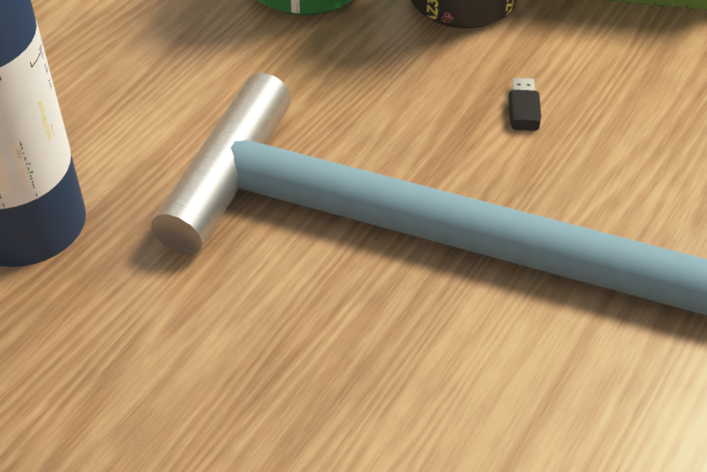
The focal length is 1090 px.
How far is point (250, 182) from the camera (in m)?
0.54
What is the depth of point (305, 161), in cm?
53.4
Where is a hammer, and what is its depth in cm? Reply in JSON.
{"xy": [404, 209], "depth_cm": 51.7}
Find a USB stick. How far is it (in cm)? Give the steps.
Location: (524, 105)
Opposite edges: (509, 105), (540, 103)
Size in pixels = √((540 − 509)² + (105 − 103)²) = 31 px
Actual size ≈ 1.7 cm
Depth = focal length × actual size ÷ size in pixels = 1090 × 1.7 ÷ 31 = 59.8 cm
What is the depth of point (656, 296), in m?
0.49
